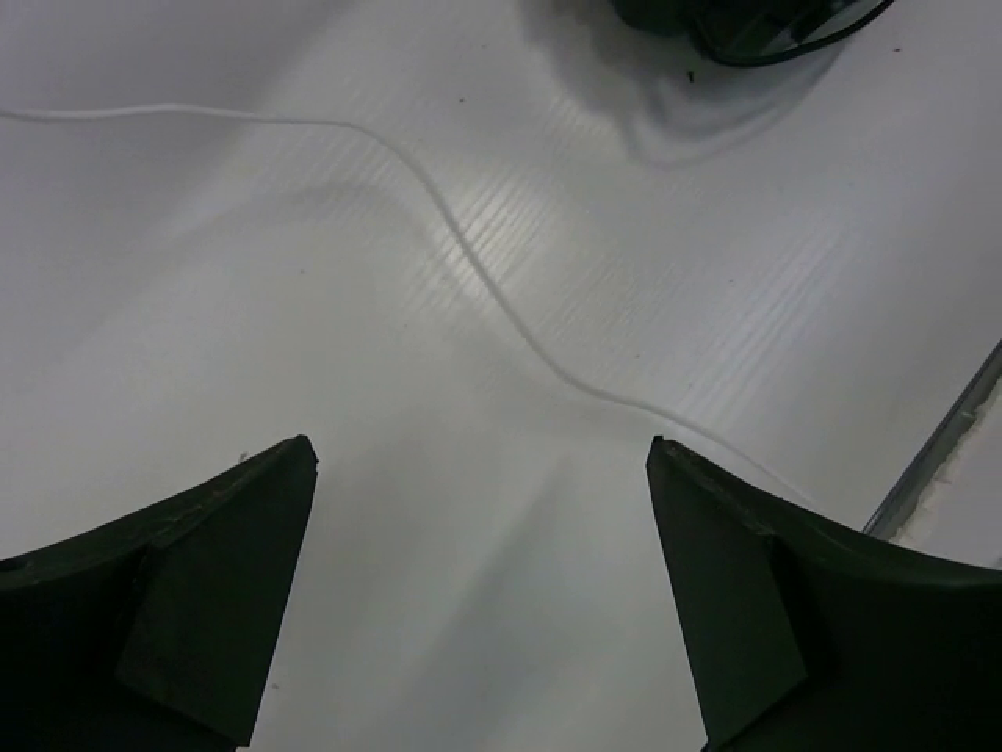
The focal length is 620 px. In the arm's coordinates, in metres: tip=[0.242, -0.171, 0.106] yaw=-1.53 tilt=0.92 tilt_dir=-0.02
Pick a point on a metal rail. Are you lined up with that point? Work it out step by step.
Metal rail: pixel (940, 455)
Where the gripper would land if it went straight down: (471, 432)
Error right in the picture ≈ 0.212 m
Error up in the picture ≈ -0.014 m
Picture right, in the arm's axes = (cos(yaw), sin(yaw)) = (cos(-1.53), sin(-1.53)) = (0.041, -0.999)
Picture up, in the arm's axes = (-sin(yaw), cos(yaw)) = (0.999, 0.041)
Move = error right × picture right + error up × picture up = 0.212 × (0.041, -0.999) + (-0.014) × (0.999, 0.041) = (-0.005, -0.212) m
Target = tip + move = (0.242, -0.171) + (-0.005, -0.212) = (0.237, -0.383) m
Distance to move = √((-0.005)² + (-0.212)²) = 0.212 m
Lined up (within 0.02 m)? 0.212 ≥ 0.02, so no
